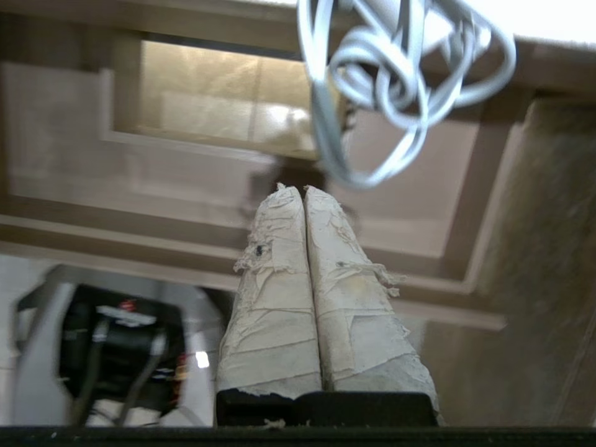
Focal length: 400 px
In the depth comparison of pixel x=82, y=335 and pixel x=529, y=195, the closer one is pixel x=529, y=195.
The straight-line distance between pixel x=43, y=400 and pixel x=458, y=345 is 97 centimeters.
In camera coordinates, pixel x=169, y=98 has a depth of 75 centimeters.
The camera is separated from pixel x=519, y=391 by 70 centimeters.
Out of pixel x=409, y=190 and pixel x=458, y=345, closest to the camera is pixel x=409, y=190.
Pixel x=43, y=400 appears at a camera distance of 89 centimeters.
distance from pixel x=409, y=190 to pixel x=169, y=98 is roughly 49 centimeters
